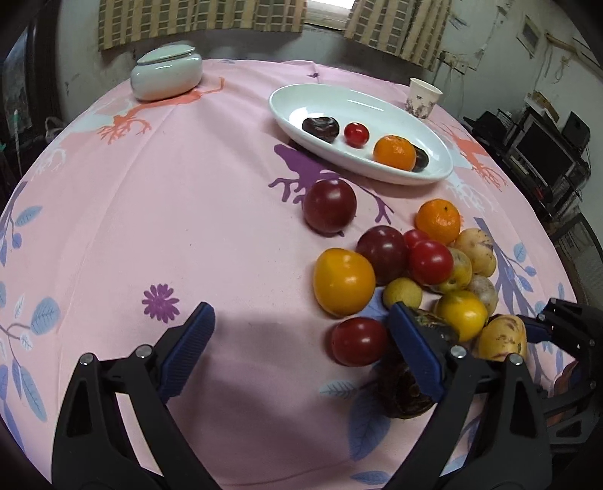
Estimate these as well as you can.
<question>What's the depth of the cloth @ [150, 225] in this frame?</question>
<answer>147mm</answer>
<question>Can you tell how far the spot at [331, 185] is from the camera?</question>
<answer>159mm</answer>
<question>Estimate depth: the spot at [476, 320].</question>
<answer>114mm</answer>
<question>How far back from the lens is the spot at [246, 362]?</question>
<answer>112mm</answer>
<question>Which one's nearer, the spot at [293, 269] or the spot at [153, 298]?</question>
<answer>the spot at [153, 298]</answer>
<question>Looking at this photo, what's the depth of the spot at [182, 251]?</question>
<answer>142mm</answer>
<question>How far into the scene is the spot at [179, 209], counting from the camera?</question>
<answer>162mm</answer>
